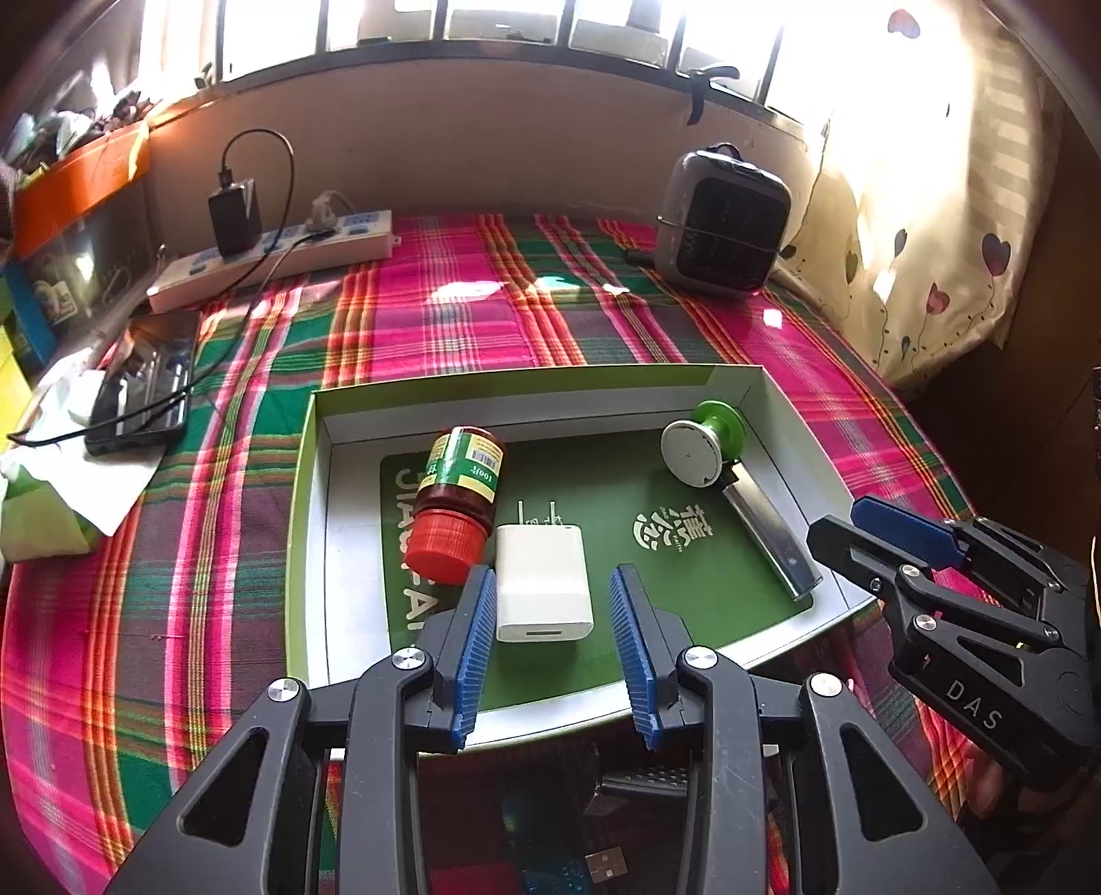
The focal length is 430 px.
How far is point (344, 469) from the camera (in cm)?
18.1
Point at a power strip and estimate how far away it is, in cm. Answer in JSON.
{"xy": [365, 237], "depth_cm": 30.0}
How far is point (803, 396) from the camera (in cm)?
28.0
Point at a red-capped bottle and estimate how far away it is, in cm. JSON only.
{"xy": [453, 511], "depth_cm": 14.3}
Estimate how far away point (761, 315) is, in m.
0.36
